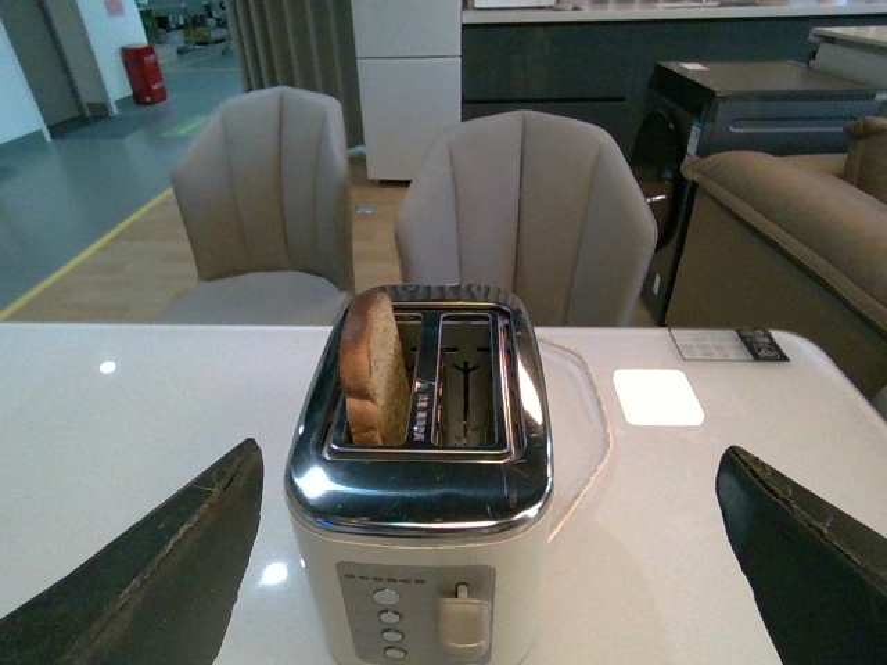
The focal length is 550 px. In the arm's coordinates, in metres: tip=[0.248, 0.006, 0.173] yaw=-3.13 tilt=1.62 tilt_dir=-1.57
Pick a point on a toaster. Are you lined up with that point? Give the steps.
Toaster: pixel (423, 554)
Where the gripper would land if lowered straight down: below the picture
Gap right in the picture: about -0.021 m
Gap up in the picture: about 0.115 m
Picture right, in the arm's axes = (cos(yaw), sin(yaw)) = (cos(-3.13), sin(-3.13)) = (-1.000, -0.012)
Picture up, in the arm's axes = (-sin(yaw), cos(yaw)) = (0.012, -1.000)
Move = gap right * picture right + gap up * picture up = -0.021 * (-1.000, -0.012) + 0.115 * (0.012, -1.000) = (0.022, -0.115) m
New position = tip + move = (0.248, 0.006) + (0.022, -0.115) = (0.270, -0.109) m
Length of the move = sqrt(0.022^2 + (-0.115)^2) = 0.117 m
Lined up (within 0.02 m)? 0.117 >= 0.02, so no
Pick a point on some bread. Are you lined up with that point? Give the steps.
Bread: pixel (373, 369)
Where the gripper would land if lowered straight down: below the picture
Gap right in the picture: about -0.052 m
Gap up in the picture: about 0.210 m
Picture right, in the arm's axes = (cos(yaw), sin(yaw)) = (cos(-3.13), sin(-3.13)) = (-1.000, -0.012)
Picture up, in the arm's axes = (-sin(yaw), cos(yaw)) = (0.012, -1.000)
Move = gap right * picture right + gap up * picture up = -0.052 * (-1.000, -0.012) + 0.210 * (0.012, -1.000) = (0.055, -0.209) m
New position = tip + move = (0.248, 0.006) + (0.055, -0.209) = (0.303, -0.203) m
Length of the move = sqrt(0.055^2 + (-0.209)^2) = 0.216 m
Lined up (within 0.02 m)? 0.216 >= 0.02, so no
